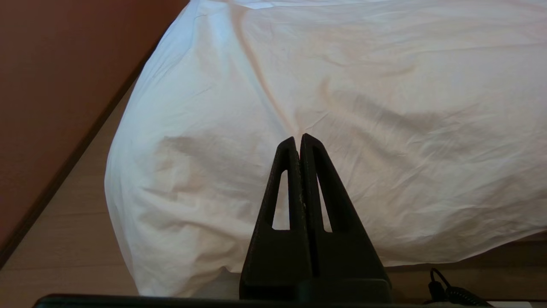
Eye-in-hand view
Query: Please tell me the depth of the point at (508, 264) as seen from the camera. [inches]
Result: The point at (508, 264) sits about 30.2 inches away.
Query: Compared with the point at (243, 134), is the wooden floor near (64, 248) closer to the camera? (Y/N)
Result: N.
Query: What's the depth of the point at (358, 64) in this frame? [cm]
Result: Depth: 38.2 centimeters.
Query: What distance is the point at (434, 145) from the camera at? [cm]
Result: That's 34.5 centimeters.
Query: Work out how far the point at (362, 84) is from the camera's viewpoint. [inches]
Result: The camera is 14.1 inches from the point at (362, 84).
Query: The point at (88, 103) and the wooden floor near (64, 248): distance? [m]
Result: I'd say 0.709 meters.
